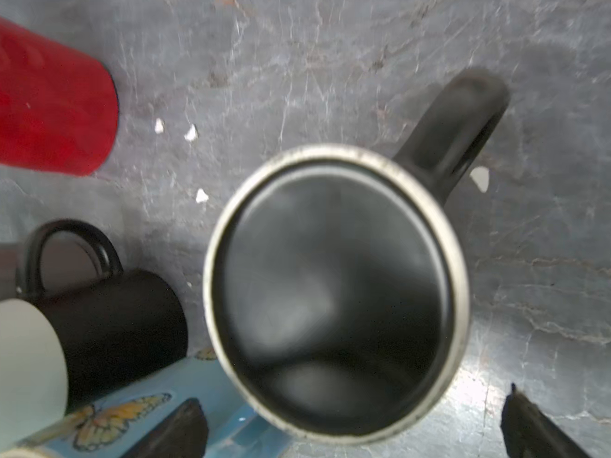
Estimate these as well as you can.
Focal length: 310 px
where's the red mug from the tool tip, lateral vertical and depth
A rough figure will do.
Head 197 millimeters left, 74 millimeters up and 135 millimeters forward.
